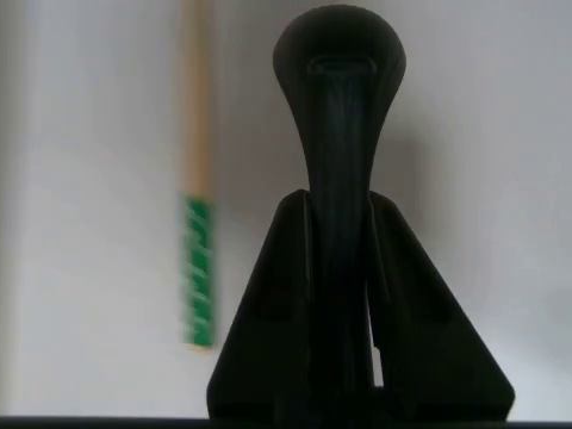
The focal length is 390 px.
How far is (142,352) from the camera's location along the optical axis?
20.3cm

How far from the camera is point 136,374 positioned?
0.204 meters

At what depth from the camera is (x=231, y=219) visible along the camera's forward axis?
0.639 ft

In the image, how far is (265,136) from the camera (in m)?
0.192

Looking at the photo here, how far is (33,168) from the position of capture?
210 mm

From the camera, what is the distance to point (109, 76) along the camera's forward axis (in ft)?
0.672

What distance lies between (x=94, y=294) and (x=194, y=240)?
0.062 metres

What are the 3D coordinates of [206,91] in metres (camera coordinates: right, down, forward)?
(-0.039, -0.062, 0.197)

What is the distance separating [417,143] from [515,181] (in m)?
0.047

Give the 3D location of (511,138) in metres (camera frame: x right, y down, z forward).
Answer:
(0.103, -0.034, 0.171)

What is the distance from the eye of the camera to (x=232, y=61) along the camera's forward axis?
0.642ft

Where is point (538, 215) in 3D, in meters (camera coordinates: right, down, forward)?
(0.113, 0.000, 0.168)

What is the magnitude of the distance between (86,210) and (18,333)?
0.075m

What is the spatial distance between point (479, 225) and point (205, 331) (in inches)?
5.52

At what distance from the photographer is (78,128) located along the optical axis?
0.680 feet

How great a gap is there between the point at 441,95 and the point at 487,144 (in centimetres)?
3.1

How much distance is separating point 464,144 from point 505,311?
0.078 m

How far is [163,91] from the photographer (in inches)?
7.92
